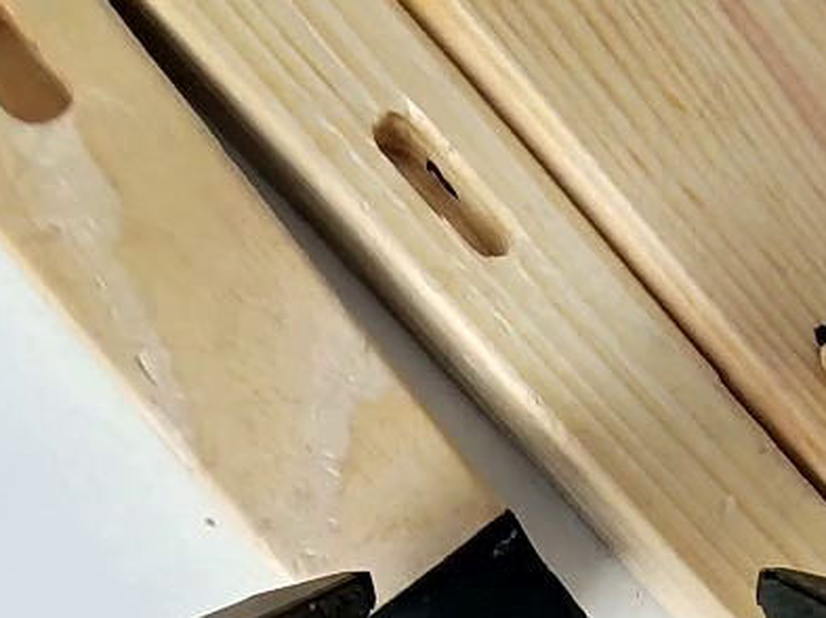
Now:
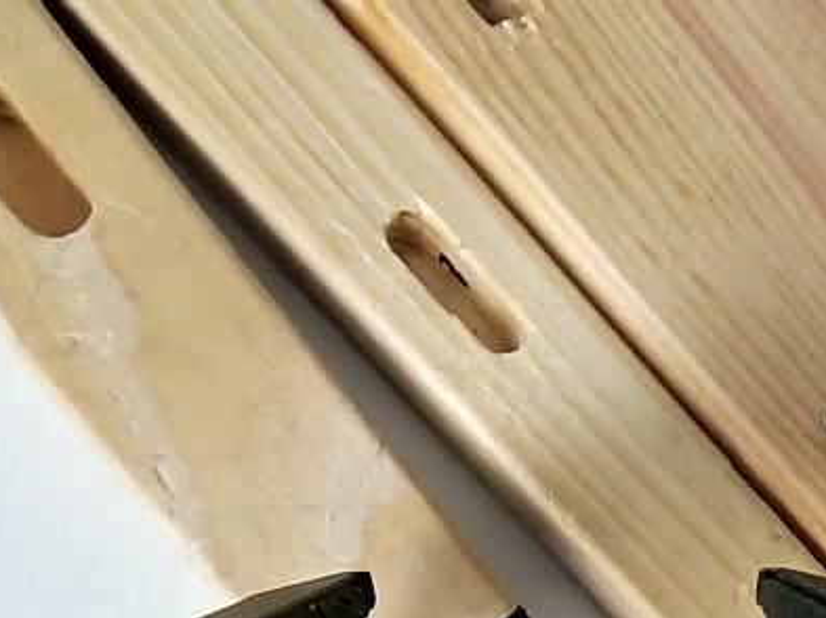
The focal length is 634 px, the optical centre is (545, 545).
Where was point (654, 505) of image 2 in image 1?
[643, 414]
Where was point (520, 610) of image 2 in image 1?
[508, 513]
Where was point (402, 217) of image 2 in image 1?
[390, 119]
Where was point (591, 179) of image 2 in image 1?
[580, 86]
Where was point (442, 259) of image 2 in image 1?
[430, 167]
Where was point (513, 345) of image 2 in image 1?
[502, 250]
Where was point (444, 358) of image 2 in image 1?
[432, 259]
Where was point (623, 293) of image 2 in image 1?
[612, 202]
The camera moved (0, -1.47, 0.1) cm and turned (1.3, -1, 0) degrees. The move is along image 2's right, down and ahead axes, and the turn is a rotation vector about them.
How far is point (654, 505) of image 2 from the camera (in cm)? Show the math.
In image 1: (643, 414)
Lens distortion: small
Corrected for the turn = (643, 414) rotated by (-1.3, 1, 0) degrees = (654, 429)
Parallax in y = 429 - 505 = -76 px
Pixels from centre = 429 - 545 = -116 px
Depth = (focal length · move down - pixels from centre · move ahead) / parallax = (634 · (-1.47) - (-116) · 0.1) / (-76) = (-931.98 - (-11.6)) / (-76) = -920.38 / (-76) = 12.1 cm
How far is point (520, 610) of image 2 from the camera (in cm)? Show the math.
In image 1: (508, 513)
Lens distortion: small
Corrected for the turn = (508, 513) rotated by (-1.3, 1, 0) degrees = (519, 527)
Parallax in y = 527 - 610 = -83 px
Pixels from centre = 527 - 545 = -18 px
Depth = (focal length · move down - pixels from centre · move ahead) / parallax = (634 · (-1.47) - (-18) · 0.1) / (-83) = (-931.98 - (-1.8)) / (-83) = -930.18 / (-83) = 11.2 cm
